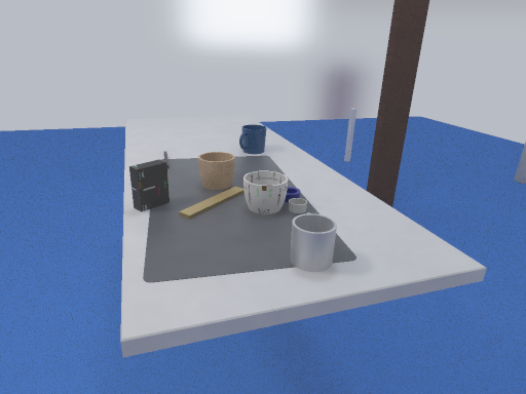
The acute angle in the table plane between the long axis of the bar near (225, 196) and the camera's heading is 34 degrees.
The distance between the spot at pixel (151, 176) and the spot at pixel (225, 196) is 16.6 cm.
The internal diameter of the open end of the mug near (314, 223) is 6.2 cm.
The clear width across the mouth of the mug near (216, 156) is 7.8 cm.
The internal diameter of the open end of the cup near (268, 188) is 8.7 cm.
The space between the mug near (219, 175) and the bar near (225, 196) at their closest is 1.9 cm.
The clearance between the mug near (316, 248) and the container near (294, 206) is 11.0 cm.
